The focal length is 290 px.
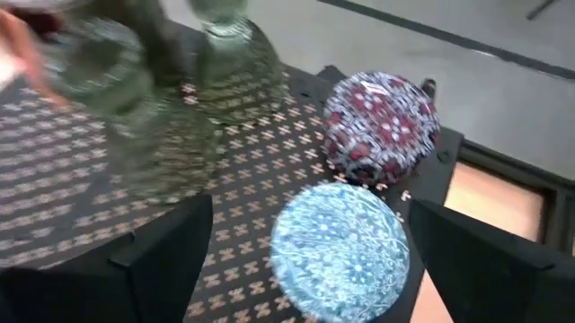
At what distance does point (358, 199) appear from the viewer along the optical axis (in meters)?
0.139

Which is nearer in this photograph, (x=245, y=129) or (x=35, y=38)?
(x=35, y=38)

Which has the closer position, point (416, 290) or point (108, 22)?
point (108, 22)

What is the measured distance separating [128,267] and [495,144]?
5.062 feet

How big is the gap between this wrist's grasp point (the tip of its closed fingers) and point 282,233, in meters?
0.033

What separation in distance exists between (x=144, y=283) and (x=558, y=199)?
0.391m

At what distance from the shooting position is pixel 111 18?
0.465 ft

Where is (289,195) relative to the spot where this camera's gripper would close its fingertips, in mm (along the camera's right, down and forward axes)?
(-8, 3, 74)

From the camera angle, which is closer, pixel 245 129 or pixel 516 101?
pixel 245 129

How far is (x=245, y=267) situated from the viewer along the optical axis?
16.5cm

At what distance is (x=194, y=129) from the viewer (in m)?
0.168

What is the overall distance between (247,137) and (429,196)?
123 millimetres

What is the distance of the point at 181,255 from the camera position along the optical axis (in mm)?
81

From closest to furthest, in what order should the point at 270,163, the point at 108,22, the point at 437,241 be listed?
1. the point at 437,241
2. the point at 108,22
3. the point at 270,163

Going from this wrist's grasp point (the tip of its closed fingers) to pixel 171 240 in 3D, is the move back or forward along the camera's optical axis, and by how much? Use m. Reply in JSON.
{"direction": "back", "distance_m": 0.035}

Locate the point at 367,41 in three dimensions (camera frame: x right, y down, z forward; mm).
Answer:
(422, -618, 1511)

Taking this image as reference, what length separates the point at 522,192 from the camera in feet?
1.051

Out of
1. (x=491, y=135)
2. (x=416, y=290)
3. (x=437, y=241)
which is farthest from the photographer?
(x=491, y=135)

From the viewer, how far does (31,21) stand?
0.414 feet

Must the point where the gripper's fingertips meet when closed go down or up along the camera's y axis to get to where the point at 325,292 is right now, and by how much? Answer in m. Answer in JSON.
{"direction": "down", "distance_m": 0.038}

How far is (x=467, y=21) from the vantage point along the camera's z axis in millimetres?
1568

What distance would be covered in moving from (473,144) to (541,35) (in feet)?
5.818

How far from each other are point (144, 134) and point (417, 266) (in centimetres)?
16.3

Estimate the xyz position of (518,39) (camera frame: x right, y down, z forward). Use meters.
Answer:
(1.225, -0.638, 1.518)

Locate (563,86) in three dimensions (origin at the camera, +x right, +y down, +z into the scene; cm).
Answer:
(133.9, -35.5, 139.4)

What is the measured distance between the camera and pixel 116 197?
0.184 m

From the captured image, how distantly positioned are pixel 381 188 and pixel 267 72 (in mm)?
102
